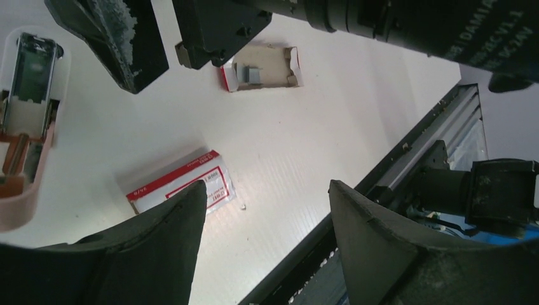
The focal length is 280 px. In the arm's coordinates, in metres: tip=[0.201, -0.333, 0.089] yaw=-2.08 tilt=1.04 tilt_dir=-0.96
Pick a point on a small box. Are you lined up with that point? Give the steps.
Small box: at (204, 168)
Spot straight below the gripper: (216, 178)
Error right in the image ≈ -0.009 m
Error up in the image ≈ 0.008 m
Image right, in the arm's axes = (cos(yaw), sin(yaw)) = (cos(-2.08), sin(-2.08)) = (-0.487, -0.873)
Image up, in the arm's axes = (-sin(yaw), cos(yaw)) = (0.873, -0.487)
Move = error right * image right + error up * image up = -0.009 * (-0.487, -0.873) + 0.008 * (0.873, -0.487) = (0.011, 0.004) m
Target = tip + move = (0.201, -0.333) + (0.011, 0.004) = (0.212, -0.329) m
Distance to move = sqrt(0.011^2 + 0.004^2) = 0.012 m
Lined up (within 0.02 m)? 0.012 < 0.02, so yes
